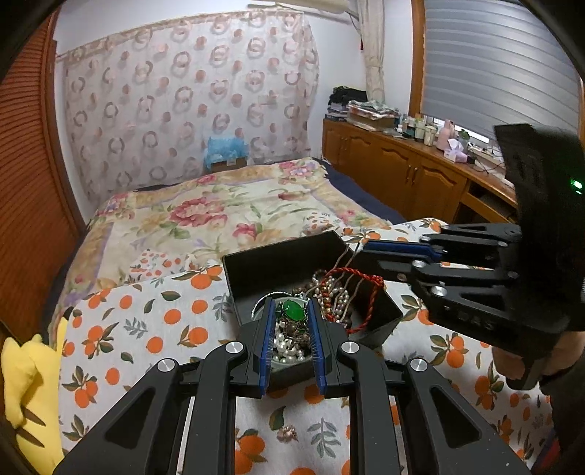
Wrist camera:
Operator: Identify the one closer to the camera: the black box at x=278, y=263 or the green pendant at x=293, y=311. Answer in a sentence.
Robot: From the camera's viewpoint, the closer of the black box at x=278, y=263 and the green pendant at x=293, y=311 is the green pendant.
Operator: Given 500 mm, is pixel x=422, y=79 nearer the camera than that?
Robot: no
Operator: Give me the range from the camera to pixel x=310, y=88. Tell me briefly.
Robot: The depth of pixel x=310, y=88 is 1714 mm.
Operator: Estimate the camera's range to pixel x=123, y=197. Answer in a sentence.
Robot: Seen from the camera, pixel x=123, y=197 lies at a depth of 995 mm.
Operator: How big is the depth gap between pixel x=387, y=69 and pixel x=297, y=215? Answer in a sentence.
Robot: Relative to the camera, pixel x=387, y=69 is deeper than pixel x=297, y=215 by 537 mm.
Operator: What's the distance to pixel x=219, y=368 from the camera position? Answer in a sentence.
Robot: In this image, the depth of pixel x=219, y=368 is roughly 68 mm.
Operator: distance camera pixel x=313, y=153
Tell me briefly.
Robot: Looking through the camera, pixel x=313, y=153 is about 2183 mm away.
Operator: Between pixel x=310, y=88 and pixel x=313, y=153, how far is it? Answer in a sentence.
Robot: In the real scene, pixel x=313, y=153 and pixel x=310, y=88 are separated by 701 mm, point to point.
